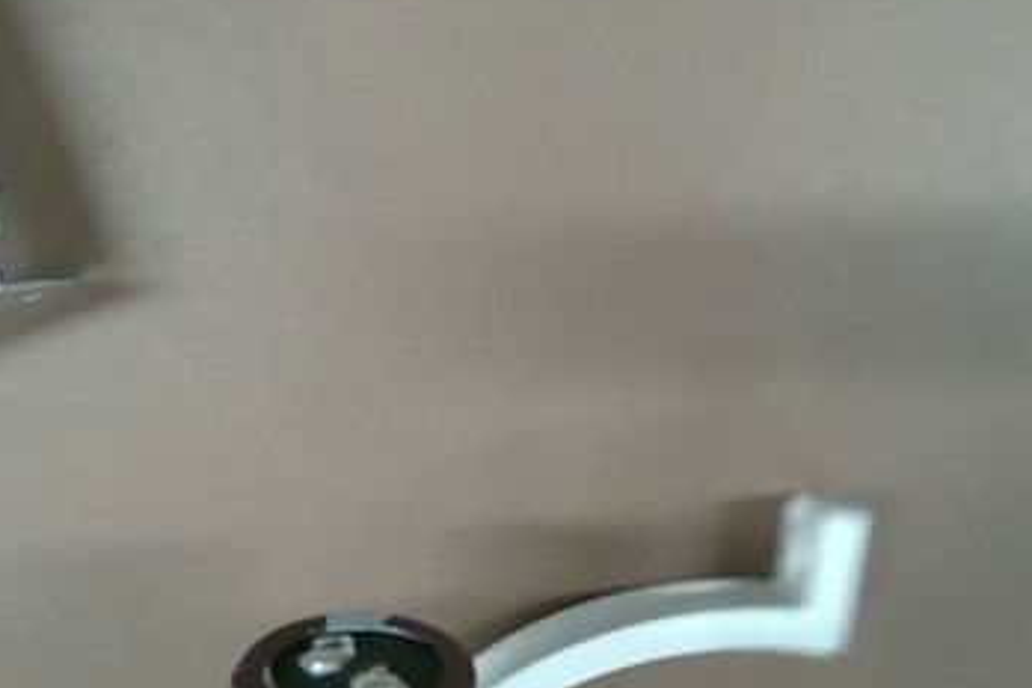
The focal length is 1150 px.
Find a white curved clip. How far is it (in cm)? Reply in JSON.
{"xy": [799, 612], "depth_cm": 20.2}
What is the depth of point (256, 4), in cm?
21.6
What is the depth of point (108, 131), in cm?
22.0
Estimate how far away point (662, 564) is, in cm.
22.7
